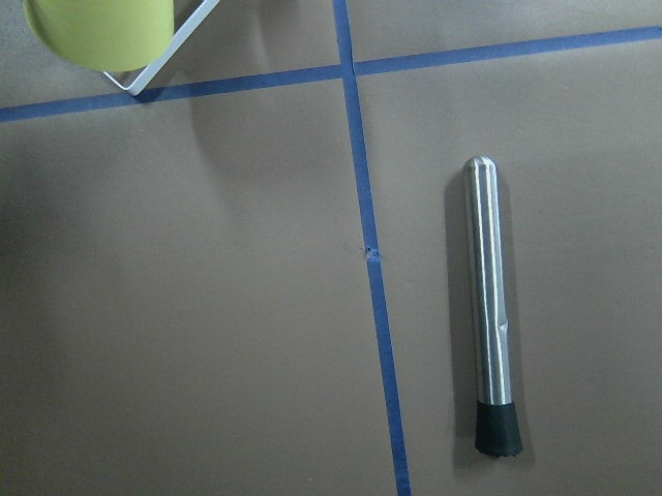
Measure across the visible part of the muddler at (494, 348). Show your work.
Physical size ≈ 21.1 cm
Edges: (486, 157), (499, 457)
Size in the image = sqrt((499 - 486)^2 + (457 - 157)^2) = 300 px
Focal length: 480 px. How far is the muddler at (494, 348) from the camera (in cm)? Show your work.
Depth = focal length * physical size / size in the image = 480 * 21.1 / 300 = 33.8 cm
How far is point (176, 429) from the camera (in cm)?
35.0
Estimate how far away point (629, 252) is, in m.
0.356
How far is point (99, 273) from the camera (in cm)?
34.6
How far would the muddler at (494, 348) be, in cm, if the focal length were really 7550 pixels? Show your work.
Depth = focal length * physical size / size in the image = 7550 * 21.1 / 300 = 531.0 cm
